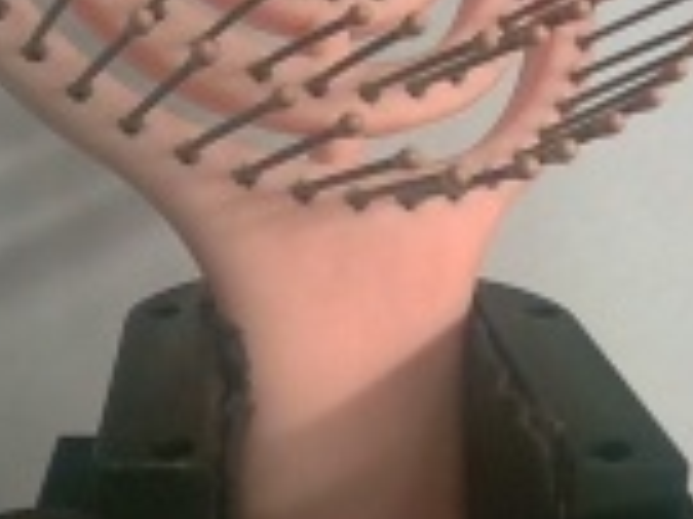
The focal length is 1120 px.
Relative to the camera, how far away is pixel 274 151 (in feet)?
0.288

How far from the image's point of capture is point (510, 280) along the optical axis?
0.189 meters

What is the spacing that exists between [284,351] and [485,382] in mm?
16

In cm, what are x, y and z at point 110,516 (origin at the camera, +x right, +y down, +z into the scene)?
(-1.6, 1.7, 7.3)

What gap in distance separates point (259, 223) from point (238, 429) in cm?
1.7

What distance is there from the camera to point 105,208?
0.166 m

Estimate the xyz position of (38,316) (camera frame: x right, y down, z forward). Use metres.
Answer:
(-0.045, 0.008, 0.158)

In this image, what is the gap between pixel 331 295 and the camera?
87 mm

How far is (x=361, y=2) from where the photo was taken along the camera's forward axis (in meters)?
0.087

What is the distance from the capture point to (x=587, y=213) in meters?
0.198

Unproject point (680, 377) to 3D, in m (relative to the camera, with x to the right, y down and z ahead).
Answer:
(0.056, 0.020, 0.195)

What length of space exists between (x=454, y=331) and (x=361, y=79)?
0.074 feet

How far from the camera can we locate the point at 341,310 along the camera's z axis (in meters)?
0.088

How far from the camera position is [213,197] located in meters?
0.086

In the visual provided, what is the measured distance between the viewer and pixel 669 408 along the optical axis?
19.3cm
